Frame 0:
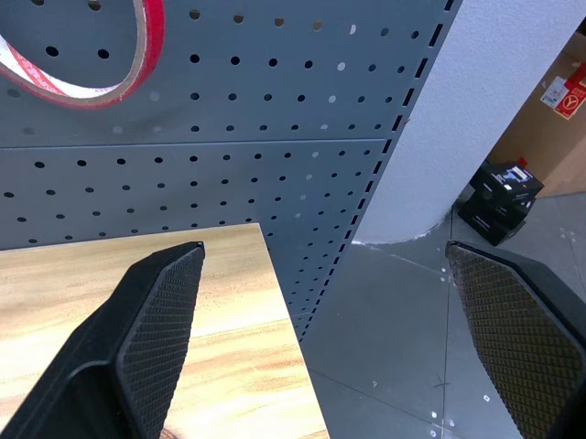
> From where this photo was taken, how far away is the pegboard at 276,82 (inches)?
about 9.7in
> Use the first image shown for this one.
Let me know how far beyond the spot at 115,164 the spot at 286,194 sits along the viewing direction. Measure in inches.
about 3.4in
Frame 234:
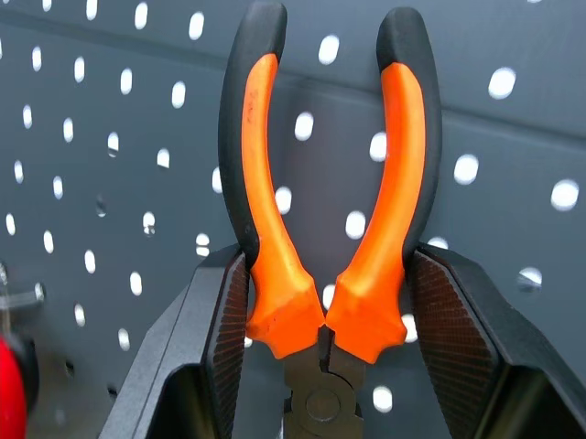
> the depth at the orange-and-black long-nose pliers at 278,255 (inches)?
about 3.4in
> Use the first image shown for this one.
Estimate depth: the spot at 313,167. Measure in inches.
about 12.9in
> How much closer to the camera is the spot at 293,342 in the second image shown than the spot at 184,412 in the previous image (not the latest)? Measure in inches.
5.3in
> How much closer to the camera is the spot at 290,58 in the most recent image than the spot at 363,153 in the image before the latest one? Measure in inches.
8.7in
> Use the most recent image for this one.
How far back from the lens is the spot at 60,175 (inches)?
about 5.6in
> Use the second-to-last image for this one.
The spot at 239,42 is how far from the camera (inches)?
about 8.5in
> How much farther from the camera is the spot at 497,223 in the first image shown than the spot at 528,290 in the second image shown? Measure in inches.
43.8in
